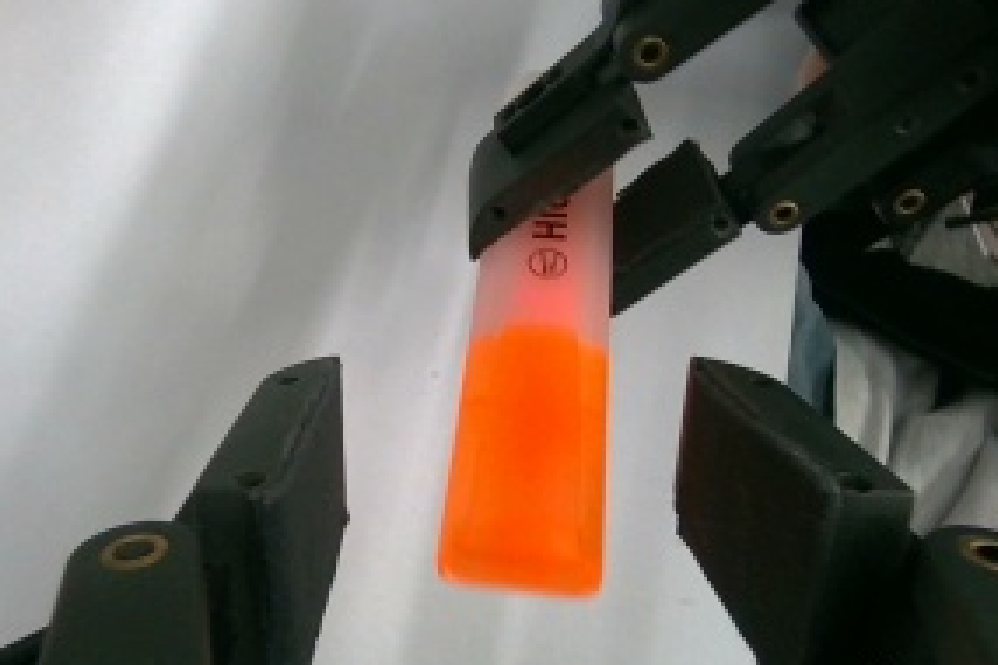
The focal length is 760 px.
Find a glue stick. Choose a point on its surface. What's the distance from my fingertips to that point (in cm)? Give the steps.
Where the fingertips would meet: at (513, 418), depth ≈ 11.4 cm
Glue stick: at (527, 474), depth ≈ 11.5 cm
Ahead = object depth - fingertip depth = 11.5 - 11.4 = 0.1 cm
Right of the fingertips ≈ 0.2 cm
Down from the fingertips ≈ 0.9 cm
Straight-line distance = √(ahead² + right² + down²) = √(0.1² + 0.2² + 0.9²) = 0.9 cm
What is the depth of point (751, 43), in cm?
30.5
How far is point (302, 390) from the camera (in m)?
0.093
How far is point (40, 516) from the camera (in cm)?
17.2
